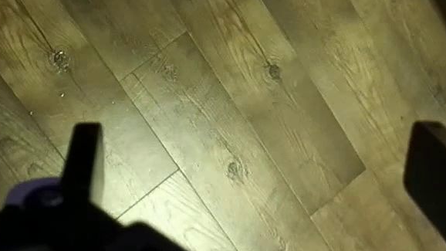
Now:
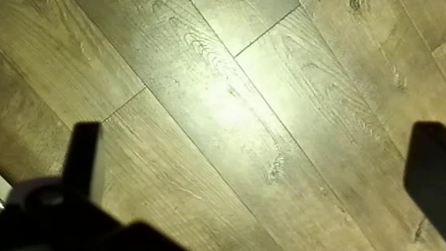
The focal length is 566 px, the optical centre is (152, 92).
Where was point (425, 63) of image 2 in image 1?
[305, 227]
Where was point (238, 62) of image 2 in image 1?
hidden
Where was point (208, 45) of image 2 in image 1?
hidden
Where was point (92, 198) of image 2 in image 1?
on the gripper
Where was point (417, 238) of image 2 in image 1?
out of view
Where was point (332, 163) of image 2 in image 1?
out of view
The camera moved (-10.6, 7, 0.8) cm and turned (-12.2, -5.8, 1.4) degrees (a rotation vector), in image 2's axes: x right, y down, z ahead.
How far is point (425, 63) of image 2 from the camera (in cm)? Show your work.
In image 1: (305, 227)
Lens distortion: small
With the camera's turn undone = (305, 227) rotated by (12.2, 5.8, -1.4) degrees = (365, 102)
Disparity in x = 365 - 425 = -60 px
Pixels from centre = 365 - 152 = 213 px
Depth = (focal length * move right - pixels from centre * move ahead) / disparity = (566 * (-10.6) - 213 * 0.8) / (-60) = (-5999.6 - 170.4) / (-60) = -6170 / (-60) = 102.8 cm
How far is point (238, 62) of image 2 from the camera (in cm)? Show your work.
In image 1: hidden, so can't triangulate
Depth by eye ≈ 96.9 cm
